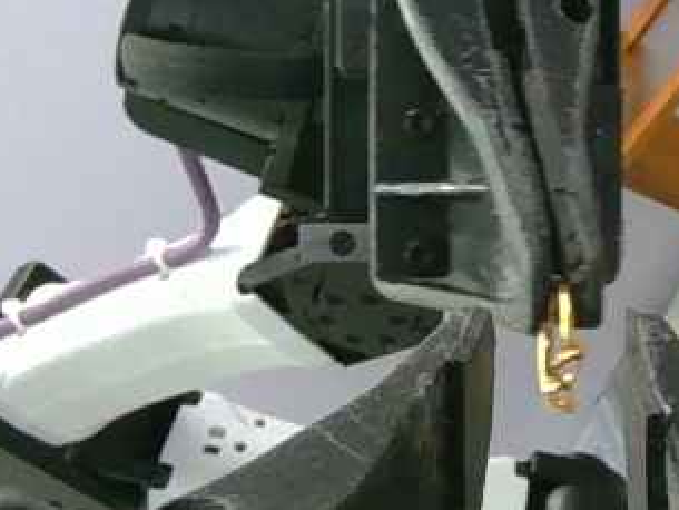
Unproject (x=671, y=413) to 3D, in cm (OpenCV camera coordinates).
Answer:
(3.2, 1.6, 9.1)

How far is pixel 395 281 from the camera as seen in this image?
219mm

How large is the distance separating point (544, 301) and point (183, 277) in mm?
281

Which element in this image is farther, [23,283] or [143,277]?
[23,283]

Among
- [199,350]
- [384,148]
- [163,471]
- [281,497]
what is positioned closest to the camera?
[281,497]

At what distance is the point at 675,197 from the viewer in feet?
1.956

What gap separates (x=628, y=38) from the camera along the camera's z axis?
2.114ft

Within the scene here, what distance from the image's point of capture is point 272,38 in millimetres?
299

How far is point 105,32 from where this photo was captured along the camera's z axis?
0.791 m

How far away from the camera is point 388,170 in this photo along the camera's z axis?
220 mm

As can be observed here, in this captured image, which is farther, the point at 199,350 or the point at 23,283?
the point at 23,283

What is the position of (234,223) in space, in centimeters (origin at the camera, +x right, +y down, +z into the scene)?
(-4.0, -1.3, 41.7)

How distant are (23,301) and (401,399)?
0.427m

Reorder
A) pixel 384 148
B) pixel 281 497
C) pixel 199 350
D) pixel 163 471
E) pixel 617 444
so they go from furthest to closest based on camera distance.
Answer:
pixel 617 444
pixel 163 471
pixel 199 350
pixel 384 148
pixel 281 497

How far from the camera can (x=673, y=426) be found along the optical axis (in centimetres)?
8.8

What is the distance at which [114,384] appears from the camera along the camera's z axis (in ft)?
1.532

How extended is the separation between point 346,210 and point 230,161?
0.099 metres

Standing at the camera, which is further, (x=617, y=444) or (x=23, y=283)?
(x=617, y=444)

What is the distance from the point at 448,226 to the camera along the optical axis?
0.701ft

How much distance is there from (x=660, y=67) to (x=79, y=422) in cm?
40.7

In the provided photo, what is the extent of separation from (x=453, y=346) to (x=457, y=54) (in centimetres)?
8.6

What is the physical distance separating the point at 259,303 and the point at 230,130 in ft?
0.265

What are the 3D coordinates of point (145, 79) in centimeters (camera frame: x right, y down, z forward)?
(-5.6, -5.3, 31.2)
